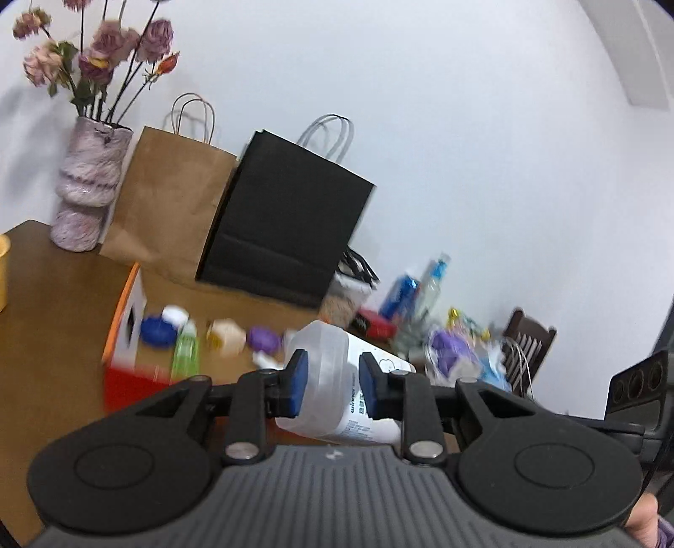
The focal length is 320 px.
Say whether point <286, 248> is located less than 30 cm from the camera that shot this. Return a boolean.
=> false
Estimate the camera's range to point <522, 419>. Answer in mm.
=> 63 mm
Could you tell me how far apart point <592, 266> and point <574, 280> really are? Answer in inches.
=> 7.3 in
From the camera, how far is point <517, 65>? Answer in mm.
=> 718 mm
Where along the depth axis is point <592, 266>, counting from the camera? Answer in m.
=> 1.279 m
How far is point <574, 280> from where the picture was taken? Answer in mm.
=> 1261 mm
